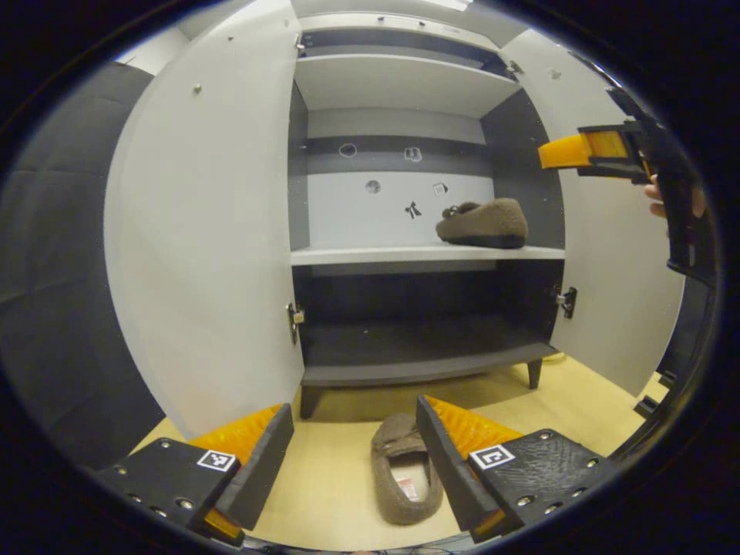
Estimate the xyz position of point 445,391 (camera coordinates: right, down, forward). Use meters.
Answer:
(0.155, 0.255, 0.430)

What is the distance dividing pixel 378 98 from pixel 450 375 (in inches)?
27.49

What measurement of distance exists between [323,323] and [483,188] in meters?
0.53

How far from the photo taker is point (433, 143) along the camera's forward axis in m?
0.51

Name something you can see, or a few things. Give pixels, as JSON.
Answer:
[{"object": "pale floor", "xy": [330, 501]}, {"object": "shoe cabinet", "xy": [395, 85]}]

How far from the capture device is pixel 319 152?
0.51m

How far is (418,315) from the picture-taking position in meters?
0.57

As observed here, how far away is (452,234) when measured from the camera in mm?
439

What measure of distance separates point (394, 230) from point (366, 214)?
75mm

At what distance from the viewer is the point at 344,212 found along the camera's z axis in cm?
54.1

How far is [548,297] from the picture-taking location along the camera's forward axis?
0.40 m

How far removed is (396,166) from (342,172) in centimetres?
12.6

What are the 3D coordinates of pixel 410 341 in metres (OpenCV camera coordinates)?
(0.078, 0.135, 0.445)

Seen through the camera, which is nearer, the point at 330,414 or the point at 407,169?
the point at 330,414

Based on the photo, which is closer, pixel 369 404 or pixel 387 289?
pixel 369 404

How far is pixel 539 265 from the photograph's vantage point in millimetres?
423

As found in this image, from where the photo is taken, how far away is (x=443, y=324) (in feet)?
1.70
